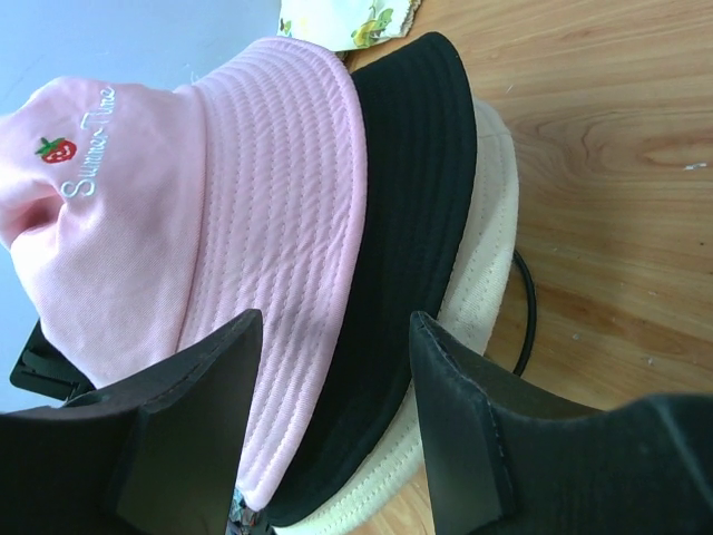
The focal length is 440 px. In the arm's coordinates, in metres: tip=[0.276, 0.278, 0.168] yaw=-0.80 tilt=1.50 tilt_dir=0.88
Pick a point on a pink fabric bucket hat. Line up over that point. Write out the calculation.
Pink fabric bucket hat: at (164, 212)
Spot straight below the gripper: (334, 321)
Offset right in the picture ≈ -0.020 m
Offset up in the picture ≈ 0.034 m
Picture right, in the arm's axes = (cos(yaw), sin(yaw)) = (cos(-0.80), sin(-0.80)) = (0.697, -0.717)
Picture up, in the arm's axes = (-sin(yaw), cos(yaw)) = (0.717, 0.697)
Move = offset right × picture right + offset up × picture up = -0.020 × (0.697, -0.717) + 0.034 × (0.717, 0.697) = (0.010, 0.038) m
Goal = tip + move = (0.276, 0.278) + (0.010, 0.038) = (0.286, 0.316) m
Distance to move = √(0.010² + 0.038²) = 0.039 m
Lined up to begin with (within 0.02 m)? 0.039 ≥ 0.02, so no
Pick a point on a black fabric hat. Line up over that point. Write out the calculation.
Black fabric hat: at (414, 94)
Spot straight below the gripper: (334, 321)
Offset right in the picture ≈ 0.037 m
Offset up in the picture ≈ 0.094 m
Picture right, in the arm's axes = (cos(yaw), sin(yaw)) = (cos(-0.80), sin(-0.80)) = (0.697, -0.717)
Picture up, in the arm's axes = (-sin(yaw), cos(yaw)) = (0.717, 0.697)
Move = offset right × picture right + offset up × picture up = 0.037 × (0.697, -0.717) + 0.094 × (0.717, 0.697) = (0.093, 0.039) m
Goal = tip + move = (0.276, 0.278) + (0.093, 0.039) = (0.369, 0.317) m
Distance to move = √(0.093² + 0.039²) = 0.101 m
Lined up to begin with (within 0.02 m)? 0.101 ≥ 0.02, so no
